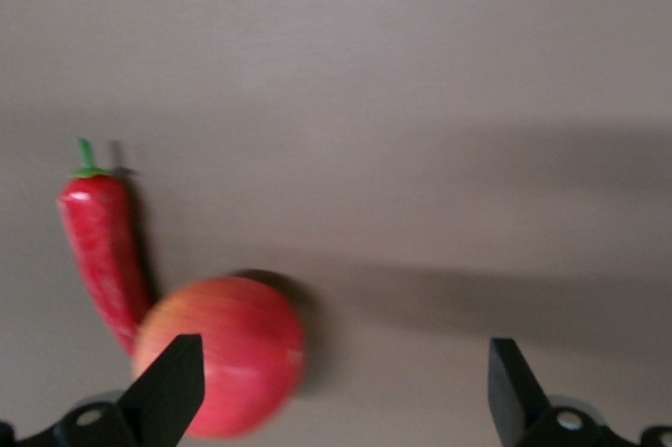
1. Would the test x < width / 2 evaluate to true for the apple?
Yes.
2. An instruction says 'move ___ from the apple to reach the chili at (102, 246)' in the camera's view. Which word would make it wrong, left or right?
Right.
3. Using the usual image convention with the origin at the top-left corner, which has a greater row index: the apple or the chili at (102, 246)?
The apple.
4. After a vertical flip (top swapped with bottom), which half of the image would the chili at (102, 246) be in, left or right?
Left.
